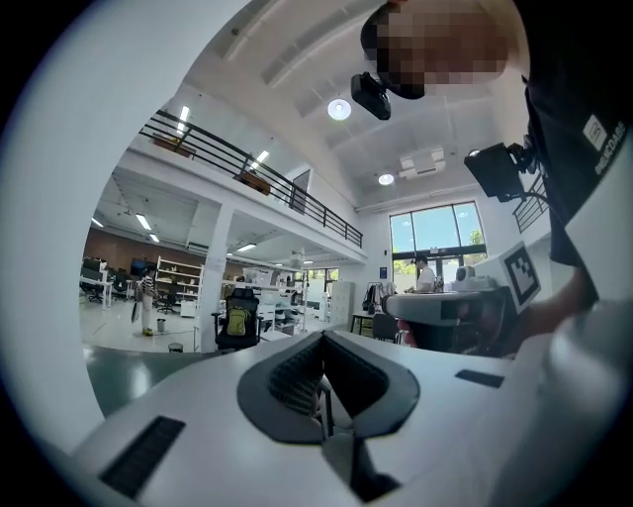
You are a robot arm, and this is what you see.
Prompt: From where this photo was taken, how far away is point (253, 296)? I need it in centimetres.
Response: Roughly 216.7 centimetres.

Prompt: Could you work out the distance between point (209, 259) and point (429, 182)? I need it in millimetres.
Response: About 6345 millimetres apart.

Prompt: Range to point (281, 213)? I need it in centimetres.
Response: Its depth is about 278.2 centimetres.

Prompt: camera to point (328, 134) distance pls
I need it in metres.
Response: 3.575 metres from the camera.

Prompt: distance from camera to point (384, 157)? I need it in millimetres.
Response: That's 3938 millimetres.

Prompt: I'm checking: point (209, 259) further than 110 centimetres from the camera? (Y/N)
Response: Y

